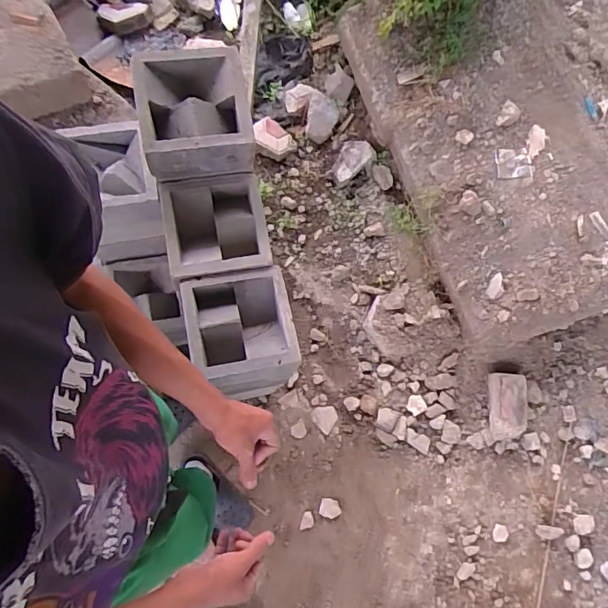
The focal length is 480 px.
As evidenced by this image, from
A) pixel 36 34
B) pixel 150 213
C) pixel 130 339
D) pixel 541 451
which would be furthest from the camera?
pixel 541 451

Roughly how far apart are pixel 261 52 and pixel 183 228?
3.648ft

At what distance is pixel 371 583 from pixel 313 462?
38.5 centimetres

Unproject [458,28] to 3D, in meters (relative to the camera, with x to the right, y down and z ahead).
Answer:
(0.454, -0.809, 1.404)

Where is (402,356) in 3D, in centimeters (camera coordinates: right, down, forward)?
(32.7, 17.3, 159.0)

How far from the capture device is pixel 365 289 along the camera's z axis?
1628 mm

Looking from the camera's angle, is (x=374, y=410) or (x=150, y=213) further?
(x=374, y=410)

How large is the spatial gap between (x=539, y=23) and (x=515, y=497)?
149.6 cm

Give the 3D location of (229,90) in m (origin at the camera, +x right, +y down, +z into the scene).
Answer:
(-0.135, -0.390, 0.872)

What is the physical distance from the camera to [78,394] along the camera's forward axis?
1.038ft

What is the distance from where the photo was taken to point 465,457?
1.539 metres

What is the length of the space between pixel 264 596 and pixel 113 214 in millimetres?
1132

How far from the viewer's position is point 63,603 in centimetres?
34.2

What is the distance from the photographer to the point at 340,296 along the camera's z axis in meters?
1.629

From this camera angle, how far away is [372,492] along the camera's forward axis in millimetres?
1498

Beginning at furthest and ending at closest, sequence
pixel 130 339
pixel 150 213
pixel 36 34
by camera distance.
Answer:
pixel 36 34 > pixel 150 213 > pixel 130 339

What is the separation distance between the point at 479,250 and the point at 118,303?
3.896 feet

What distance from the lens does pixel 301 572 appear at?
4.647ft

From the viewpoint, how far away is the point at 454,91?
1.410 m

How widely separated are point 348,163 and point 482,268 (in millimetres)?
589

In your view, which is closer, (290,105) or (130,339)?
(130,339)

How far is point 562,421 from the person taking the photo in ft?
5.173

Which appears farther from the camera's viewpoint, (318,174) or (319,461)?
(318,174)
